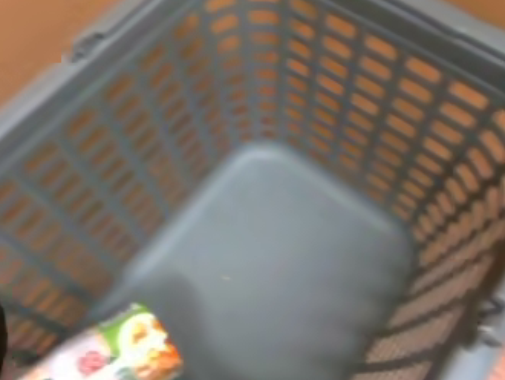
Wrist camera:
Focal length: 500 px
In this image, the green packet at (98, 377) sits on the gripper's left.
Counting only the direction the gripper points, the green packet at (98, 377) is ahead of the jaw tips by 0.194 meters.
